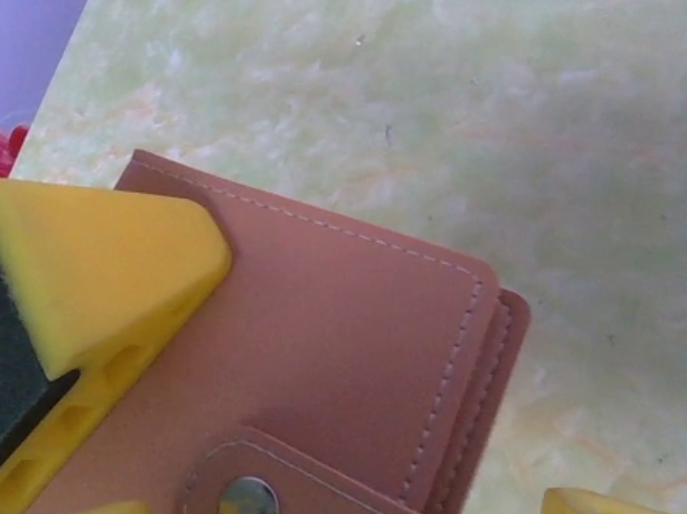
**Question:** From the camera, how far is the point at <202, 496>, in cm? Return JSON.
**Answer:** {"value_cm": 9.1}

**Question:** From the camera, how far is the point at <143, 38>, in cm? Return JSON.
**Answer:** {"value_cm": 41.9}

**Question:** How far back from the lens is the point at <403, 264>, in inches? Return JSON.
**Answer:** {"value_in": 4.1}

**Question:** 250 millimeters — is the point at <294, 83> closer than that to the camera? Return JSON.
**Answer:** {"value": false}

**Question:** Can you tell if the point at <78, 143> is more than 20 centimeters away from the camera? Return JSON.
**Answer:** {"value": true}

